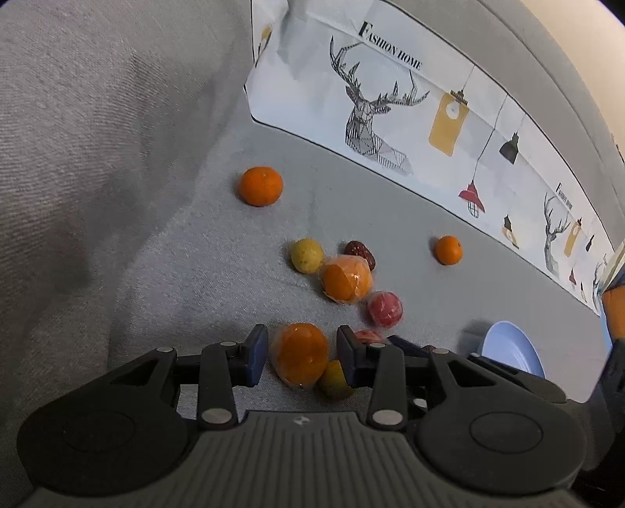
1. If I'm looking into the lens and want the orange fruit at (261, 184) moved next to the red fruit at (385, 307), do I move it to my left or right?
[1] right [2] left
[2]
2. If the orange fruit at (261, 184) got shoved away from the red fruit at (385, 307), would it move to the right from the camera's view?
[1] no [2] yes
[1]
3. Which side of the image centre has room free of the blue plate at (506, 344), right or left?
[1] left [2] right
[1]
